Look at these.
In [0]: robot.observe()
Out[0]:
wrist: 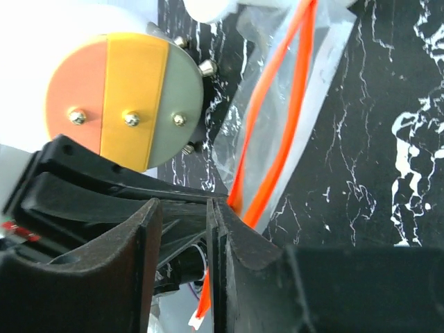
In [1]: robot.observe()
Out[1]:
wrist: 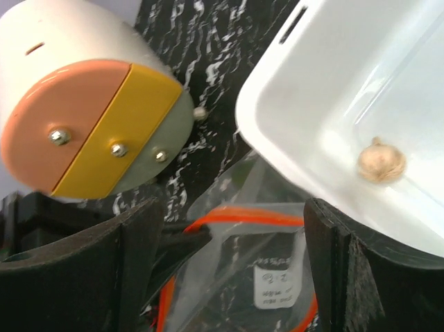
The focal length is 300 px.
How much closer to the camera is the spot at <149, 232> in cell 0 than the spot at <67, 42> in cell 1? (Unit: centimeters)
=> 22.3cm
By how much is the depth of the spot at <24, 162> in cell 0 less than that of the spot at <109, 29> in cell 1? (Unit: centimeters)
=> 21.4cm
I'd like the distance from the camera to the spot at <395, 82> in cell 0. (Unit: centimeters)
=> 25.3cm
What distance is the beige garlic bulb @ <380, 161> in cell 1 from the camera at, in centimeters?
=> 29.8cm
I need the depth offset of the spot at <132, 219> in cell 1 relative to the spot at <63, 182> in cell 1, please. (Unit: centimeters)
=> -30.5cm
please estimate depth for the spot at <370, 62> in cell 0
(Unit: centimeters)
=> 26.9cm
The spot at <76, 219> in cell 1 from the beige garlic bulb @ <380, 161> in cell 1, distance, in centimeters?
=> 27.9cm
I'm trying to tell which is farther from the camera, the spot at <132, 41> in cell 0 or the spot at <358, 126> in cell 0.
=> The spot at <132, 41> in cell 0
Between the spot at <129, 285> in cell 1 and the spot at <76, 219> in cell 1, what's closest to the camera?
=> The spot at <129, 285> in cell 1
